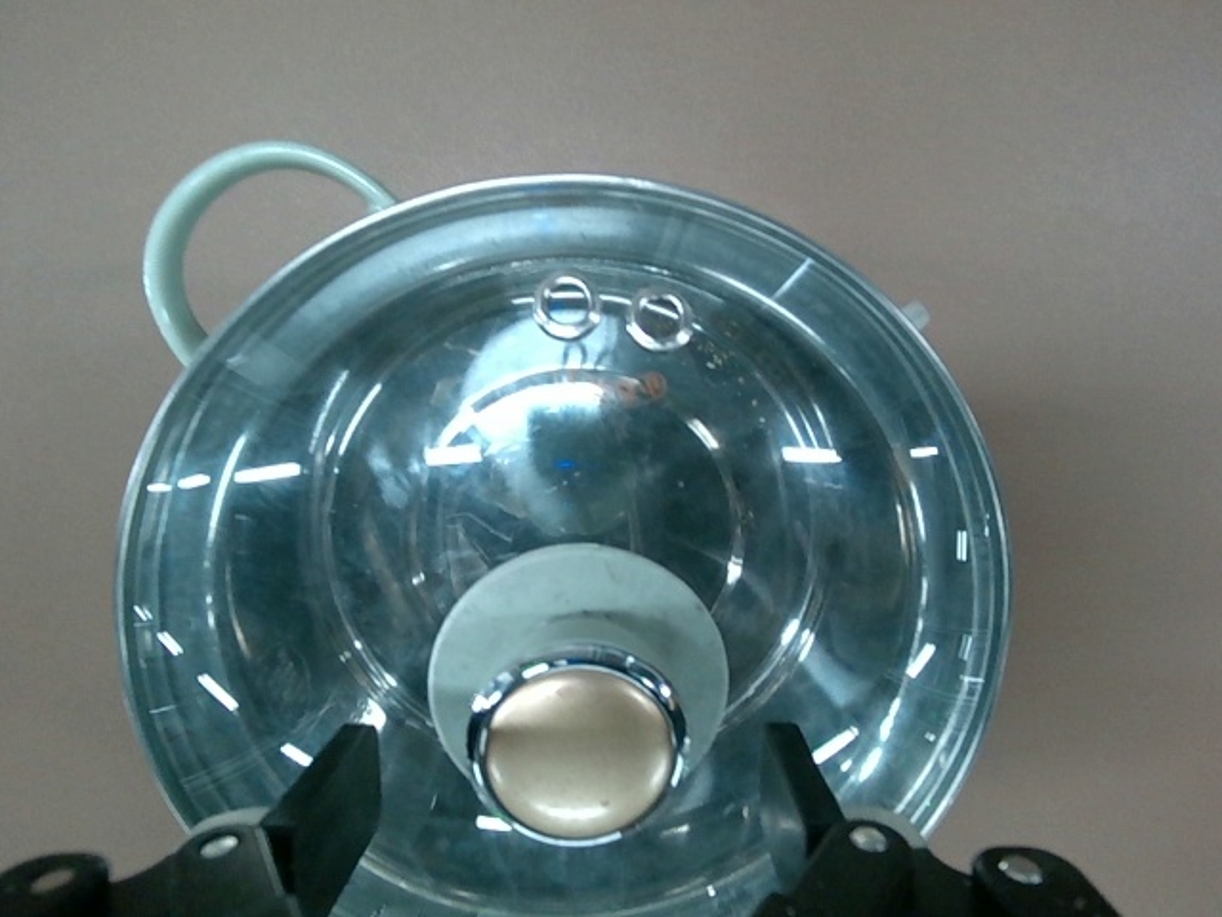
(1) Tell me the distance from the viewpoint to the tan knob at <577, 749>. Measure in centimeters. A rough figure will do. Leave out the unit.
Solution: 15
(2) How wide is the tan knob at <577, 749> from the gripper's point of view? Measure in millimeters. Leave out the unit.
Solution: 42
